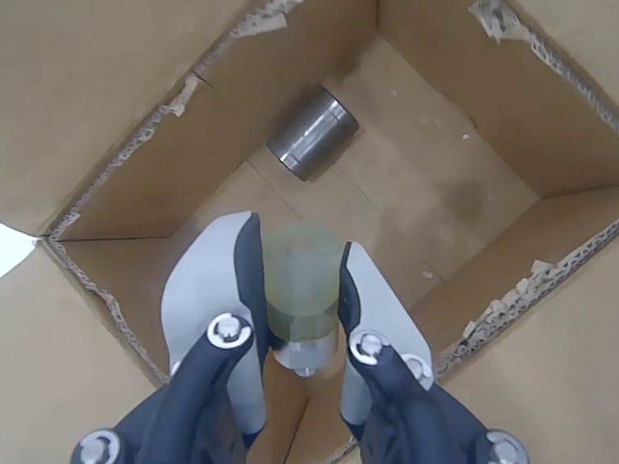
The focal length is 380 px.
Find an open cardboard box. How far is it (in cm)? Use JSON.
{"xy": [520, 122], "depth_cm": 27.2}
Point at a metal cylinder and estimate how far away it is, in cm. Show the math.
Location: (313, 145)
Edge pixels: (282, 164), (341, 105)
Apparent size = √((341 − 282)² + (164 − 105)²) = 83 px
Actual size ≈ 6.9 cm
Depth = focal length × actual size / apparent size = 380 × 6.9 / 83 = 31.6 cm
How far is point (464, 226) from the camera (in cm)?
35.3
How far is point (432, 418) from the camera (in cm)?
7.5
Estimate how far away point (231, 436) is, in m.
0.09
